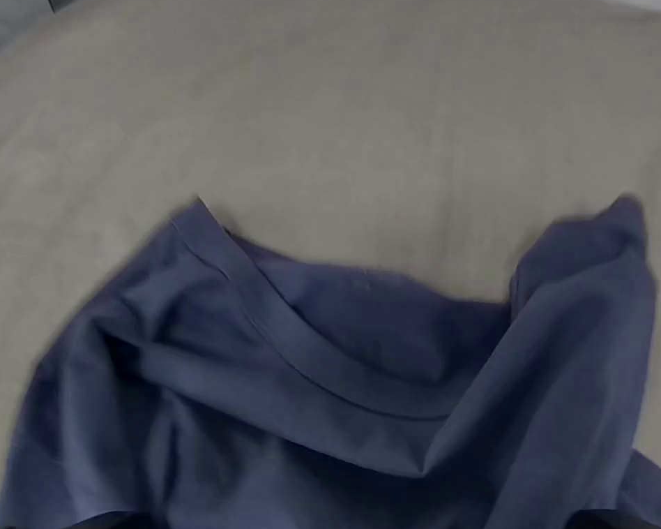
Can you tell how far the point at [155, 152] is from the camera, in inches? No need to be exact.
10 in
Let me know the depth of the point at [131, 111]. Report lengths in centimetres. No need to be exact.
31 cm
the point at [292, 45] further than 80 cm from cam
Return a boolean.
false
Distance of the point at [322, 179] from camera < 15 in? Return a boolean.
true
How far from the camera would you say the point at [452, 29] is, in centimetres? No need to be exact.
35 cm
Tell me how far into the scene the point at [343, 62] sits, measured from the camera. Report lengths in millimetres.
309 mm
